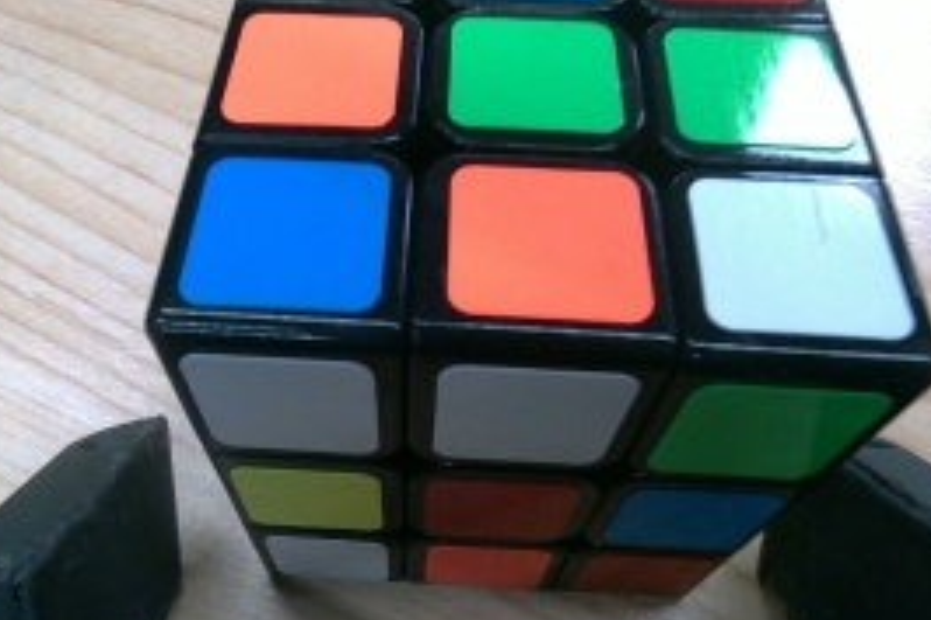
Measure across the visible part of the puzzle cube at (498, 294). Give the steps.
True size ≈ 5.0 cm
Endpoints: (155, 294), (918, 294)
Size in pixels = 918 - 155 = 763 px
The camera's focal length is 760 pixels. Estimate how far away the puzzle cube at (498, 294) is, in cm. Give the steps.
Depth = focal length * true size / size in pixels = 760 * 5.0 / 763 = 5.0 cm
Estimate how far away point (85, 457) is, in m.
0.079
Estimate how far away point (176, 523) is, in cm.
10.2
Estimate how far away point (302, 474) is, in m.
0.065
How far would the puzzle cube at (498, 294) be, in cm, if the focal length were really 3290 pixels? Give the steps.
Depth = focal length * true size / size in pixels = 3290 * 5.0 / 763 = 21.6 cm
